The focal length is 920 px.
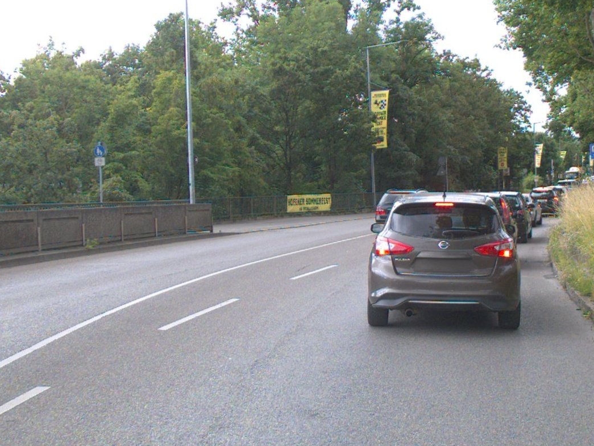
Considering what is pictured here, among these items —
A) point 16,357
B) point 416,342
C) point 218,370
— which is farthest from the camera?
point 416,342

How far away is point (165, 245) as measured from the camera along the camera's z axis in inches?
1012

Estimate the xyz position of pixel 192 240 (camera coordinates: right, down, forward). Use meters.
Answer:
(-3.16, 0.49, 28.15)

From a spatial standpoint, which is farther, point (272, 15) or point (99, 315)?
point (272, 15)

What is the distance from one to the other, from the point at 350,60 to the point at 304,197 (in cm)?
1130

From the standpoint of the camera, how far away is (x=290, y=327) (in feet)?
35.2

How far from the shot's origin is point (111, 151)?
4115 cm

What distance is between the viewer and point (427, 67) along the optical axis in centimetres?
7847

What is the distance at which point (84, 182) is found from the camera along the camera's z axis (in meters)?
43.2

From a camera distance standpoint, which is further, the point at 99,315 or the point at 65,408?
the point at 99,315

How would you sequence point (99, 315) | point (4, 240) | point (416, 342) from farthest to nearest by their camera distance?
point (4, 240)
point (99, 315)
point (416, 342)

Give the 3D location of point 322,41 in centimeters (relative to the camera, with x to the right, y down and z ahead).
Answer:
(177, -1185, 6269)

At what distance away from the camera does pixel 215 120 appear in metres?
45.7

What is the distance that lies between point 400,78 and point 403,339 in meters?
58.3

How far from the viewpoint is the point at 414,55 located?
76422 millimetres

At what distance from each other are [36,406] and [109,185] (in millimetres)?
32148

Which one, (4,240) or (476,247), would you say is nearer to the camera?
(476,247)

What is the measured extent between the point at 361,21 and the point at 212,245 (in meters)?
42.9

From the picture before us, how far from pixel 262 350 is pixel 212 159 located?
35679mm

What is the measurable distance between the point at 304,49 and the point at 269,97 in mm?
9755

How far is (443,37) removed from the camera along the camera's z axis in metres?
75.6

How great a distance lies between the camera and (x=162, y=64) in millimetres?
49616

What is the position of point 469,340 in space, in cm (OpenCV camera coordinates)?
(182, 118, 963)
